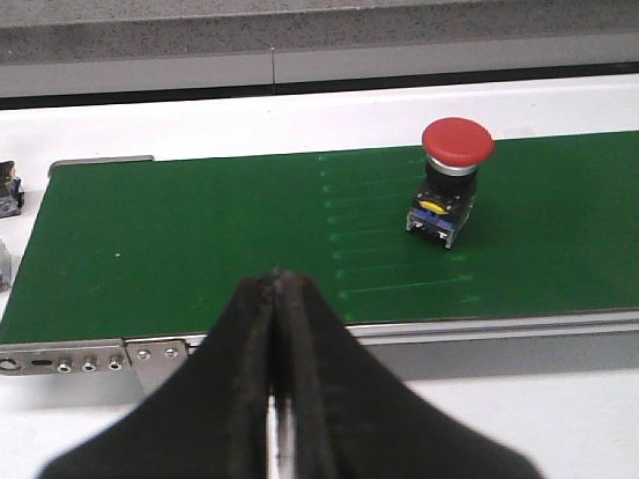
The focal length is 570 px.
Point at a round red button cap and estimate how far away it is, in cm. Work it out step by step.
Position in the image: (455, 140)
Edge pixels: (423, 142), (493, 142)
Size in pixels = 493 - 423 = 70 px
Physical size ≈ 3.9 cm
Distance = focal length · physical size / size in pixels = 570 · 3.9 / 70 = 31.8 cm
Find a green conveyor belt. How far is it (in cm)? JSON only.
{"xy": [142, 247], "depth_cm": 37.0}
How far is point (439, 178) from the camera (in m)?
0.336
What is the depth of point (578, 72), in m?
0.592
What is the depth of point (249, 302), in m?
0.102
